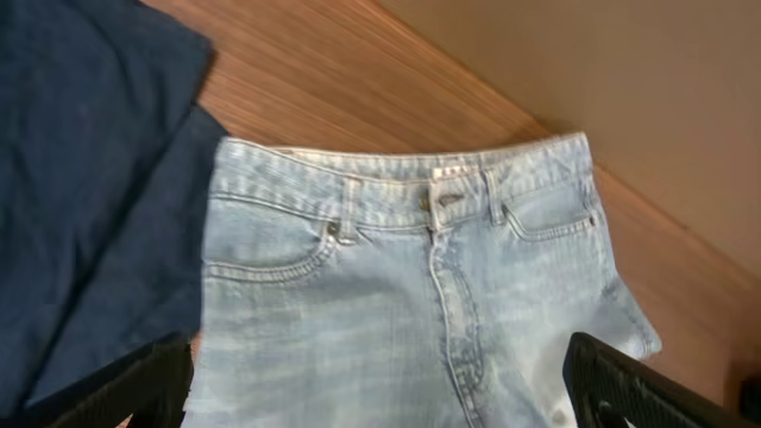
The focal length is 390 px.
Q1. How much does the wrist need to advance for the fingertips to be even with the waistband at <373, 190>? Reply in plain English.
A1. Counting only the direction the gripper points, the waistband at <373, 190> is ahead of the jaw tips by 21.2cm.

Q2. Check the wrist cam and decide if the hand goes up or down to aim at the blue garment at <109, 137>. Reply in plain English.
A2. Per the wrist feed, pointing the jaws at the blue garment at <109, 137> needs a move up.

Q3. What distance separates the blue garment at <109, 137> from the camera? Reply in plain English.
A3. Relative to the camera, the blue garment at <109, 137> sits at a depth of 23.0cm.

Q4. The blue garment at <109, 137> is to the right of the end effector, true?
A4. no

Q5. How far is the waistband at <373, 190> displaced sideways from the gripper fingers? Reply in plain English.
A5. Measured left/right from the fingertips, the waistband at <373, 190> sits 0.6cm to the left.

